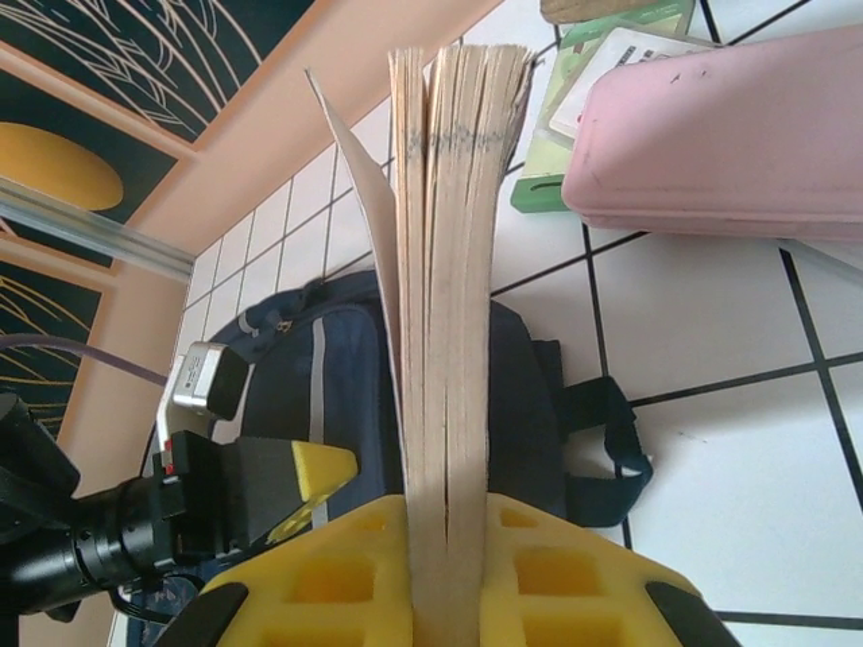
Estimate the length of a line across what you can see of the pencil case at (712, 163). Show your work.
Actual span ≈ 9.2 cm
Edges: (712, 50), (712, 235)
Apparent span = 235 - 50 = 185 px
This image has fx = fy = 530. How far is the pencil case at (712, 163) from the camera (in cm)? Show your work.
Distance from the camera = focal length · actual span / apparent span = 530 · 9.2 / 185 = 26.4 cm
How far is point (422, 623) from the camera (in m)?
0.064
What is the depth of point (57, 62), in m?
0.591
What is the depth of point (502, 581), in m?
0.063
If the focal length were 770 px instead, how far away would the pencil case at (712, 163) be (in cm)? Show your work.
Distance from the camera = focal length · actual span / apparent span = 770 · 9.2 / 185 = 38.3 cm
